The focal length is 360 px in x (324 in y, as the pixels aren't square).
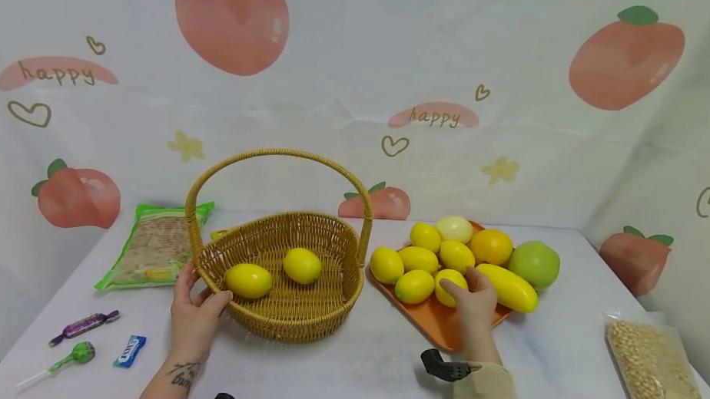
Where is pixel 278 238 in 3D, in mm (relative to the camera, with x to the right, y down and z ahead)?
(-144, 81, 670)

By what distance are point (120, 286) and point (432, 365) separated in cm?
49.0

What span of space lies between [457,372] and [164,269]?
471 millimetres

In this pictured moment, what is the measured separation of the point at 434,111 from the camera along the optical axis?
0.61 m

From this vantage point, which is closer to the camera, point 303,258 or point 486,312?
point 486,312

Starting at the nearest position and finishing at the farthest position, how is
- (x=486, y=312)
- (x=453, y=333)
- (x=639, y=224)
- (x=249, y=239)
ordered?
(x=486, y=312), (x=453, y=333), (x=249, y=239), (x=639, y=224)

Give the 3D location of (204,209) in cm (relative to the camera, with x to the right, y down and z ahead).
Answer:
(-30.3, 2.2, 72.2)

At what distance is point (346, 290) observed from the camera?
60.3 centimetres

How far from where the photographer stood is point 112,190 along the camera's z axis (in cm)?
69.8

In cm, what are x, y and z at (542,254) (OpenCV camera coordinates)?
(33.8, 10.9, 64.7)

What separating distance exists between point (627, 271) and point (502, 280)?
0.34 metres

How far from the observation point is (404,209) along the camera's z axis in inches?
30.33

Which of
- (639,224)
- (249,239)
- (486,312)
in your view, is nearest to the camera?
(486,312)

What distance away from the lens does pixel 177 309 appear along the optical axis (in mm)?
459

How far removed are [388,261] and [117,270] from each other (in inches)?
17.43

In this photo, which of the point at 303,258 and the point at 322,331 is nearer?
the point at 322,331

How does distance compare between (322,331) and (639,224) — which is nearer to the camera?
(322,331)

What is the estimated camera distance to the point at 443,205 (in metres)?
0.79

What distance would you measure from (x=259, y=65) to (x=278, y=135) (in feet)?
0.43

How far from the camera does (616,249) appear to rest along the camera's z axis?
750 mm

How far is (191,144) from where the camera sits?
2.102 ft

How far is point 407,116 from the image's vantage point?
60.7 cm

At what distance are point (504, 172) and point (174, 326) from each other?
2.114 ft
